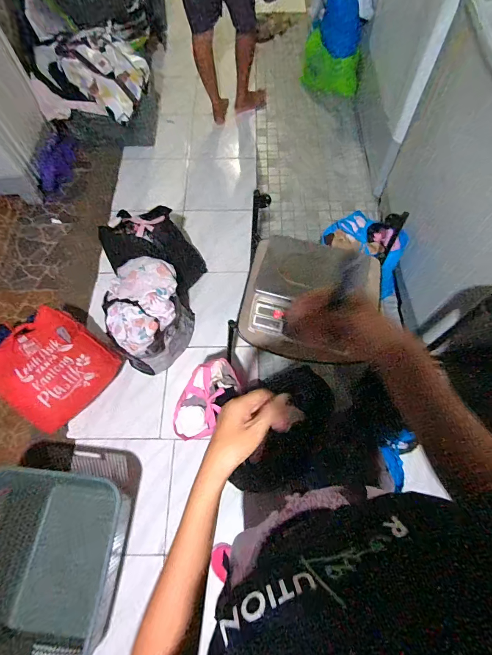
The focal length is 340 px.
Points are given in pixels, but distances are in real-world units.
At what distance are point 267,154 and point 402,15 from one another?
860mm

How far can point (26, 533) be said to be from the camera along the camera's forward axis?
3.892 feet

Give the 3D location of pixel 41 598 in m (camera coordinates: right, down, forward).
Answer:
(-0.714, 0.948, 1.160)

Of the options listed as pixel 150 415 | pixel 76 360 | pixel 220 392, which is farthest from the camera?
pixel 150 415

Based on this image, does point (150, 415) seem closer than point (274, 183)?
Yes

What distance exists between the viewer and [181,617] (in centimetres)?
32.6

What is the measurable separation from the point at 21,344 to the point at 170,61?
85.57 inches

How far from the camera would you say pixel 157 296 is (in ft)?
3.795

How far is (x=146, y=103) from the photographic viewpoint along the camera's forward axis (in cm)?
181.4

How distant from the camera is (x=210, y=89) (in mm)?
2045

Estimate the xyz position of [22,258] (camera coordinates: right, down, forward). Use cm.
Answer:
(-111.1, -33.7, 170.7)

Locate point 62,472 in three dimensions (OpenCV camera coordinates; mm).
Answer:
(-721, 572, 1318)

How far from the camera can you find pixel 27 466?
124.4 centimetres

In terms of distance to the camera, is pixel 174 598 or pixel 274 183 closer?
pixel 174 598

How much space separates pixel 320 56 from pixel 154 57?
3.536 feet

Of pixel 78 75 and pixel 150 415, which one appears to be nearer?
pixel 150 415

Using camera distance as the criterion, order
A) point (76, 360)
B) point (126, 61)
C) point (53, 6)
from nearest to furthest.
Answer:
point (76, 360) → point (126, 61) → point (53, 6)

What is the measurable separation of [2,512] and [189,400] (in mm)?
744

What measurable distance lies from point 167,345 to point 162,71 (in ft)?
6.609

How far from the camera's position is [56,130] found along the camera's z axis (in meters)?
1.792

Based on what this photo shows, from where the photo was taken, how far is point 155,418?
1.424 meters

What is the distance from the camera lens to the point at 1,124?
151.6cm

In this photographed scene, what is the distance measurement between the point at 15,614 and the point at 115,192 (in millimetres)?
1890
